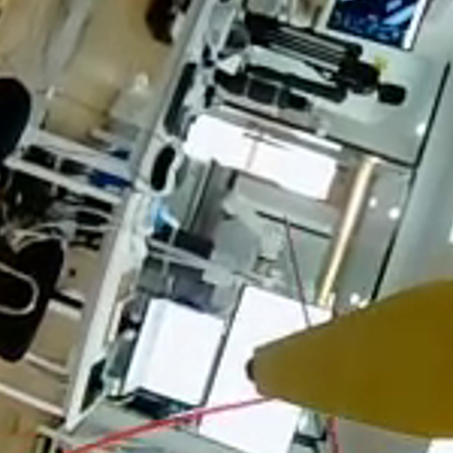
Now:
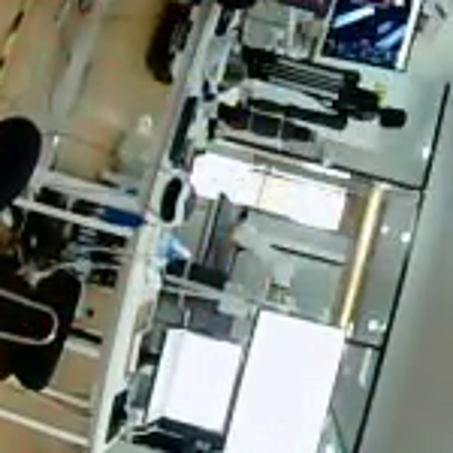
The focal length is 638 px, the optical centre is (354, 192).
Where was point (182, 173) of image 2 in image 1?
[176, 141]
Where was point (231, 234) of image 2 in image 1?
[220, 200]
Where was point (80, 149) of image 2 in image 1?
[72, 109]
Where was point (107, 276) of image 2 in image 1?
[92, 238]
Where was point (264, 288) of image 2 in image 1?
[250, 259]
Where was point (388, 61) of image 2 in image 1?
[395, 39]
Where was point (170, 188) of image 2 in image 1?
[162, 156]
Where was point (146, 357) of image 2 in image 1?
[127, 324]
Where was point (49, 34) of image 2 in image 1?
out of view
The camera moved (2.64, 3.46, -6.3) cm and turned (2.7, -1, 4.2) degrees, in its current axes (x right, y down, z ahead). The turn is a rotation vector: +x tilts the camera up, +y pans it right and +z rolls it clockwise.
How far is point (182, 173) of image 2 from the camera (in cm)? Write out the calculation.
In image 1: (176, 141)
Lens distortion: too large to triangulate
Estimated depth: about 207.2 cm
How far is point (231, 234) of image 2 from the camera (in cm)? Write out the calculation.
In image 1: (220, 200)
Lens distortion: small
Without the rotation = (220, 200) rotated by (-2.7, 1, -4.2) degrees = (233, 239)
Parallax in y = 239 - 234 = 5 px, too small to triangulate
Estimated depth: about 352.2 cm
